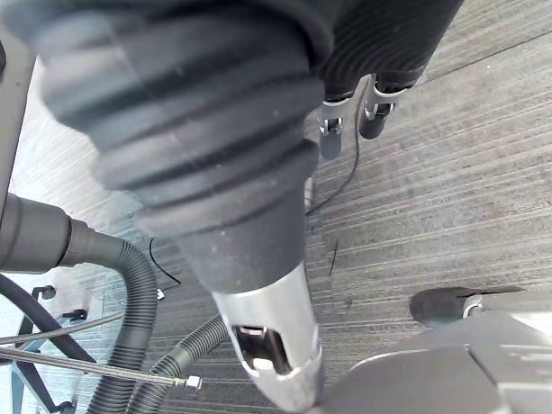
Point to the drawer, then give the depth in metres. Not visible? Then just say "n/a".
n/a
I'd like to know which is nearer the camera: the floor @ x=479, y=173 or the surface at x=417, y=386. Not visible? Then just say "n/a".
the surface at x=417, y=386
